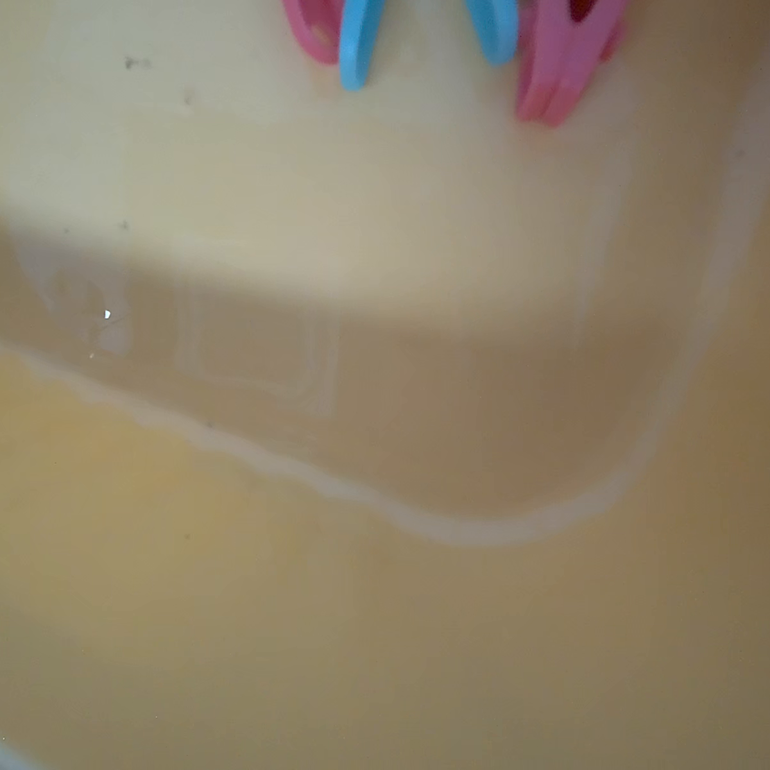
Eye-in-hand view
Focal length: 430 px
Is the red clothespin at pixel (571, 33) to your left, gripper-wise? No
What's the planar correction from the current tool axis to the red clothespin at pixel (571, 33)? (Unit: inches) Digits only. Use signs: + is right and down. 1.5, -4.1
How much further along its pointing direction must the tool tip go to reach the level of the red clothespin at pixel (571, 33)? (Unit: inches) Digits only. 0.9
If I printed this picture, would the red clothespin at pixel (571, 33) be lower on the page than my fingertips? No
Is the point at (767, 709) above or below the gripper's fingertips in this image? Below
